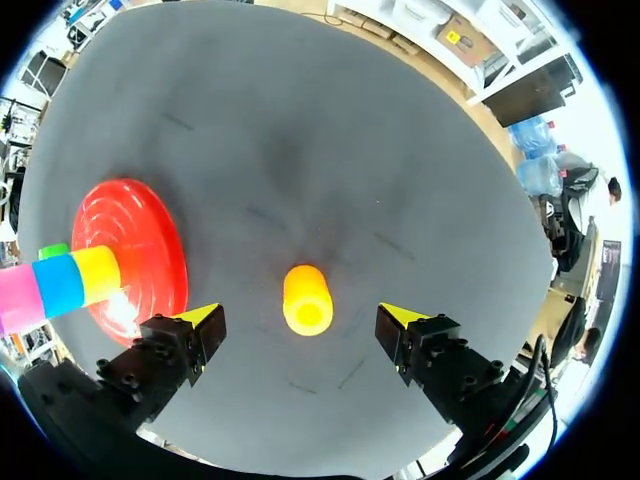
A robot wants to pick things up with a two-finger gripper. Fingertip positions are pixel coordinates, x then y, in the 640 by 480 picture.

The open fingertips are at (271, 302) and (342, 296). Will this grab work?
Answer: Yes

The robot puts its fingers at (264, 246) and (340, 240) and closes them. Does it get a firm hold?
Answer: No

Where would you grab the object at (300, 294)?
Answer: [[269, 296], [342, 290]]

